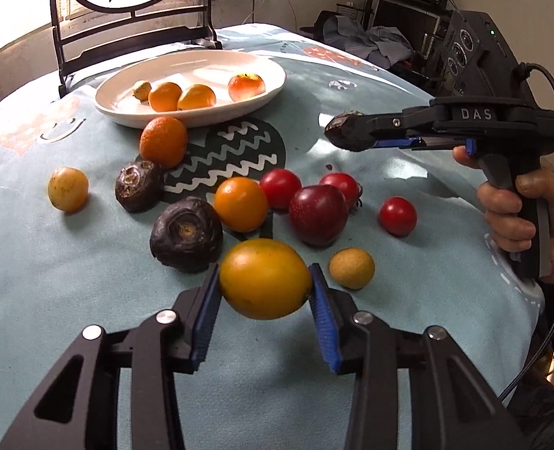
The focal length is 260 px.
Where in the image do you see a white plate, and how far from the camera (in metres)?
(264,96), 0.237 metres

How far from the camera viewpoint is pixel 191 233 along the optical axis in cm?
14.6

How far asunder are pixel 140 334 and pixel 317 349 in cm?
9.8

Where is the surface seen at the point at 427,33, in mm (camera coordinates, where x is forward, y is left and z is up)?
(822, -762, 909)

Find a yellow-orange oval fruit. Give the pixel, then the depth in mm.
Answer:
(264,277), 100 mm

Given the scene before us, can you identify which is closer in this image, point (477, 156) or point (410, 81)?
point (477, 156)

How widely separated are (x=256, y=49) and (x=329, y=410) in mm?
594

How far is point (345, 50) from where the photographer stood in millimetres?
956

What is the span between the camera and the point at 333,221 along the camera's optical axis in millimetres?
156

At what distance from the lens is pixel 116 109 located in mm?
250

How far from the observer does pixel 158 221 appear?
0.482ft

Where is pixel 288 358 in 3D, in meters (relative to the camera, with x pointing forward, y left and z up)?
(0.126, -0.007, -0.074)

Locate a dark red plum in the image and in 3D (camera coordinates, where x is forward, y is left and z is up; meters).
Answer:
(317, 214), at (0.153, -0.024, 0.006)

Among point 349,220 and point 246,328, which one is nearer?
point 246,328

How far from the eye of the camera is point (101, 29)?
304mm

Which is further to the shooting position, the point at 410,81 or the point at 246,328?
the point at 410,81

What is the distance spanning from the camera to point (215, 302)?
0.328 ft

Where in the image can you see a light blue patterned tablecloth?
[35,273]

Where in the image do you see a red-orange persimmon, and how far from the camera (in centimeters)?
(246,86), 25.2 centimeters

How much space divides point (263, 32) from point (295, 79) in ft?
1.31

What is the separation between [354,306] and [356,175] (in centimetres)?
16.7

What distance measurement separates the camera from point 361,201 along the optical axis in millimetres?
205
